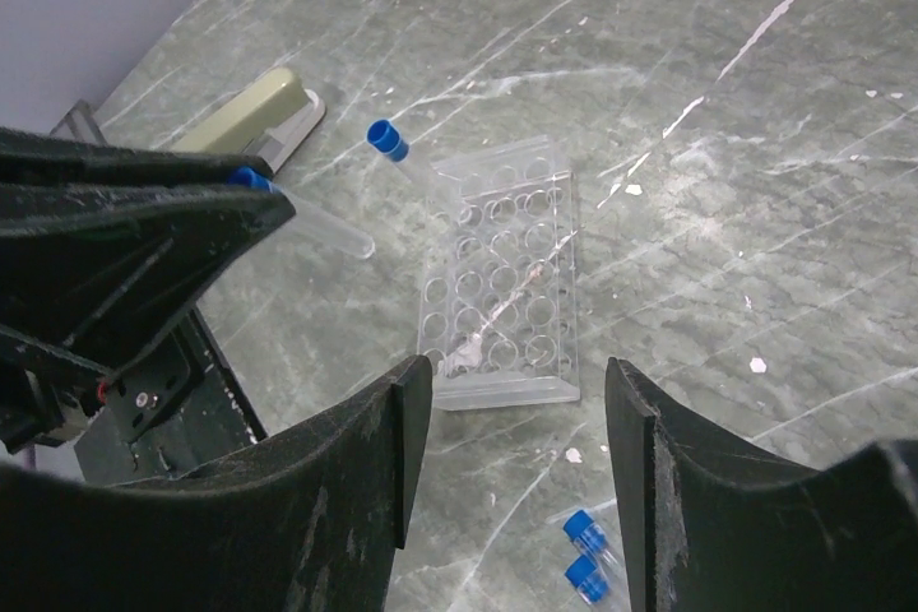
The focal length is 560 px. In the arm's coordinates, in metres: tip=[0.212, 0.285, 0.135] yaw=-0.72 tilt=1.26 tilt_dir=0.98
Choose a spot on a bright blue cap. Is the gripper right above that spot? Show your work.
Bright blue cap: pixel (384, 137)
Where the gripper would land: (624, 433)
Offset right in the image ≈ -0.085 m
Offset up in the image ≈ 0.127 m
Image right, in the arm's axes = (cos(yaw), sin(yaw)) = (cos(-0.72), sin(-0.72)) = (0.752, -0.659)
Image up, in the arm's axes = (-sin(yaw), cos(yaw)) = (0.659, 0.752)
Move = offset right × image right + offset up × image up = -0.085 × (0.752, -0.659) + 0.127 × (0.659, 0.752) = (0.020, 0.152) m
Target = tip + move = (0.212, 0.285) + (0.020, 0.152) = (0.232, 0.437) m
Length of the move = √(0.020² + 0.152²) = 0.153 m
Lined up (within 0.02 m)? 0.153 ≥ 0.02, so no
